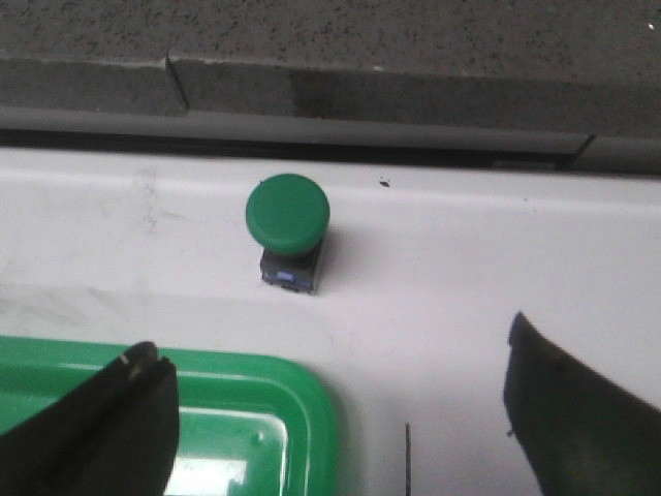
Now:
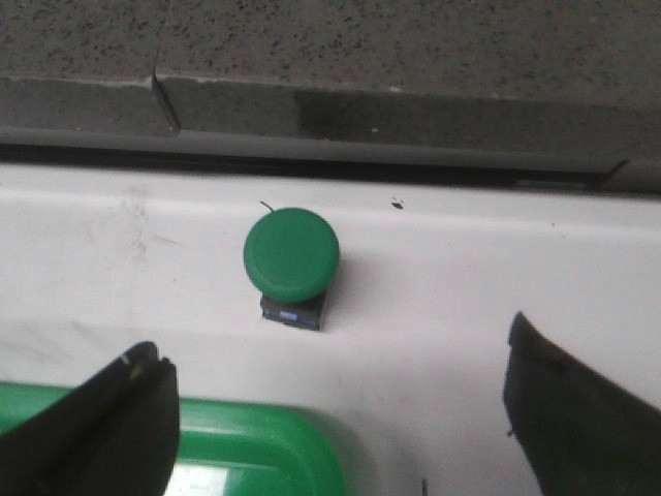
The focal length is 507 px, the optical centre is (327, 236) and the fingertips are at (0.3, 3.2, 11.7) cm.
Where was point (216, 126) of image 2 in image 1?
[221, 106]
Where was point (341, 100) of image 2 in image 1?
[331, 79]
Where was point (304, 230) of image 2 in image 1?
[299, 192]
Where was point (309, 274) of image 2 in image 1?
[304, 228]
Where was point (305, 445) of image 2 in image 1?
[301, 390]
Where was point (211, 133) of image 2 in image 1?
[216, 114]
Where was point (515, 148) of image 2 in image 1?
[486, 124]
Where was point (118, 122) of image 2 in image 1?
[134, 102]
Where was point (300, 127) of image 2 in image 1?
[295, 106]
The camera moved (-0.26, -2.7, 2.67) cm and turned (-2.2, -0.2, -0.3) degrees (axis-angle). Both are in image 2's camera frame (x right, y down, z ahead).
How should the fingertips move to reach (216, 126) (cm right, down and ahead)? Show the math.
Same point in image 1: (221, 106)
Lens distortion: small
Corrected for the turn = (221, 106) rotated by (2.2, 0.2, 0.3) degrees = (222, 85)
Parallax in y = 85 − 126 = -41 px
Pixels from centre = 85 − 236 = -151 px
Depth = (focal length × move down − pixels from centre × move ahead) ÷ parallax = (507 × (-2.7) − (-151) × 2.67) ÷ (-41) = (-1368.9 − (-403.17)) ÷ (-41) = -965.73 ÷ (-41) = 23.6 cm
Right of the camera = (x − centre x) × depth ÷ focal length = (216 − 327) × 23.6 ÷ 507 = -5.2 cm
Down from the camera = (y − centre y) × depth ÷ focal length = (126 − 236) × 23.6 ÷ 507 = -5.1 cm
Offset = (right, down, depth) − fingertips = (-5.2, -5.1, 23.6) − (0.3, 3.2, 11.7) = (-5.5, -8.3, 11.9) cm
Between the fingers? no
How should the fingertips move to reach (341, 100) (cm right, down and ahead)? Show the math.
Same point in image 1: (331, 79)
Lens distortion: small
Corrected for the turn = (331, 79) rotated by (2.2, 0.2, 0.3) degrees = (334, 57)
Parallax in y = 57 − 100 = -43 px
Pixels from centre = 57 − 236 = -179 px
Depth = (focal length × move down − pixels from centre × move ahead) ÷ parallax = (507 × (-2.7) − (-179) × 2.67) ÷ (-43) = (-1368.9 − (-477.93)) ÷ (-43) = -890.97 ÷ (-43) = 20.7 cm
Right of the camera = (x − centre x) × depth ÷ focal length = (341 − 327) × 20.7 ÷ 507 = 0.6 cm
Down from the camera = (y − centre y) × depth ÷ focal length = (100 − 236) × 20.7 ÷ 507 = -5.6 cm
Offset = (right, down, depth) − fingertips = (0.6, -5.6, 20.7) − (0.3, 3.2, 11.7) = (0.3, -8.8, 9.0) cm
Between the fingers? no
